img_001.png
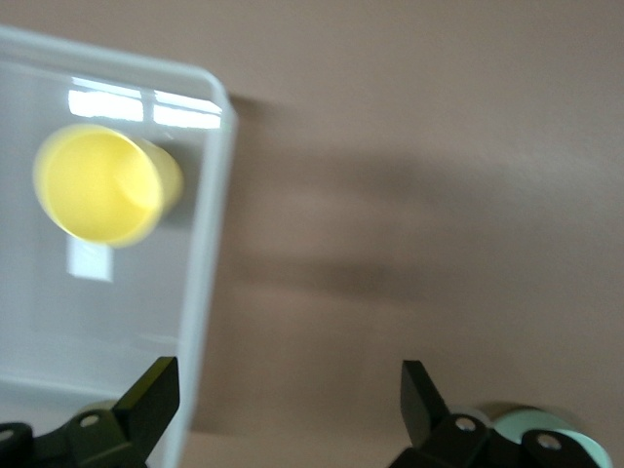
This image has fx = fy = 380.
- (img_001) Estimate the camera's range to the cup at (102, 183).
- 29.4 centimetres
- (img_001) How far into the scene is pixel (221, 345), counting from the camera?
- 36.5 centimetres
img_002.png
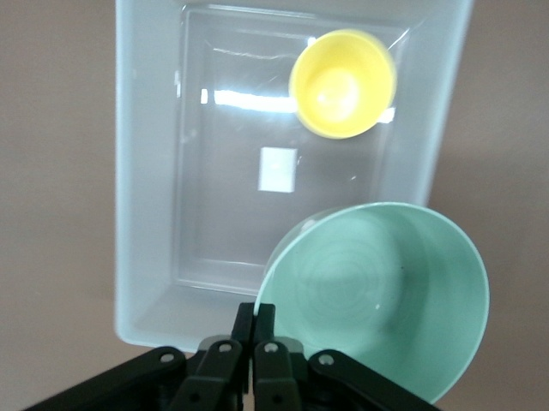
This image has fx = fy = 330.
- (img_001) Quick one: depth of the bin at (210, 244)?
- 34.1 centimetres
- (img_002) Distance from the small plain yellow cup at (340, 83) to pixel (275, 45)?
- 7.4 centimetres
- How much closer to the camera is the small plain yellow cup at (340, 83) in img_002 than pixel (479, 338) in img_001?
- 5.0 centimetres
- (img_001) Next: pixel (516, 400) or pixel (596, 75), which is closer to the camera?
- pixel (596, 75)
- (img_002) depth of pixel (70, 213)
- 37.9 centimetres
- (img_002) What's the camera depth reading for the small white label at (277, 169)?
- 35.2 centimetres
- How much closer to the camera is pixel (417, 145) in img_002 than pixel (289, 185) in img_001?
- 5.7 centimetres
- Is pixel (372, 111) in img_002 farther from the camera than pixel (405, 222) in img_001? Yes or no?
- no
